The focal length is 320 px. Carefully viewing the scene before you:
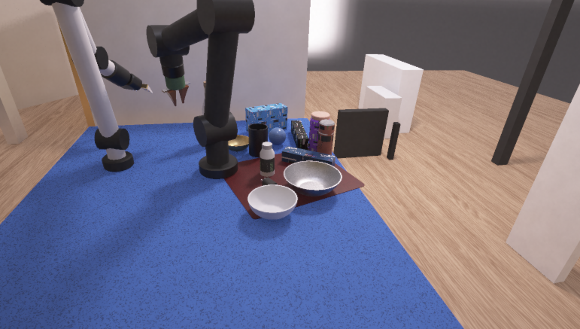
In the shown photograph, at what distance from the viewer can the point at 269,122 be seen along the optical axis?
1293 millimetres

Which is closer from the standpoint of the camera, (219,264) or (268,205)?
(219,264)

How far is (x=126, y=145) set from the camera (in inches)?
39.50

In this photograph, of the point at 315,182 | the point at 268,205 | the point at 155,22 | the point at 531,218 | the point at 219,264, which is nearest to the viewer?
the point at 219,264

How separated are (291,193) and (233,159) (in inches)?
10.42

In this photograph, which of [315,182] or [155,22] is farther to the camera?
[155,22]

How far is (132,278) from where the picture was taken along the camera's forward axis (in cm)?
63.1

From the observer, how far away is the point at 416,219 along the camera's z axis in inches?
74.17

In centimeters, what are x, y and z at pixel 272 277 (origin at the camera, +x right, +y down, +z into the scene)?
(-3.5, 23.0, 64.3)

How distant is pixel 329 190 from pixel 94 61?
70.9cm

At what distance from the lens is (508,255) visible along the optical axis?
5.354ft

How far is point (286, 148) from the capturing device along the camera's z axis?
1093 millimetres

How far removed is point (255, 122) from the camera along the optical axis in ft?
4.128

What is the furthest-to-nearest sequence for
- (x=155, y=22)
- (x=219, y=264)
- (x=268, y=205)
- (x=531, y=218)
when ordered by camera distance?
(x=531, y=218) > (x=155, y=22) > (x=268, y=205) > (x=219, y=264)

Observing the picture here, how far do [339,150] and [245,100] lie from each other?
1221mm

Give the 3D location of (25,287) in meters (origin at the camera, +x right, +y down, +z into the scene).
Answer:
(-0.501, 0.232, 0.607)

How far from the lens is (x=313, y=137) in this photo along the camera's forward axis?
113.3cm

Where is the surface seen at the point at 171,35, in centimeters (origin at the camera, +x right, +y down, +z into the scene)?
(-32.9, -35.9, 89.5)

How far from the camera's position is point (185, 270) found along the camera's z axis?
0.653 m

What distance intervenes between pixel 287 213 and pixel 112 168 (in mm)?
589

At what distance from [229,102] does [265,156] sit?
19.4cm

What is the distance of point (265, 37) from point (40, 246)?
1090 mm
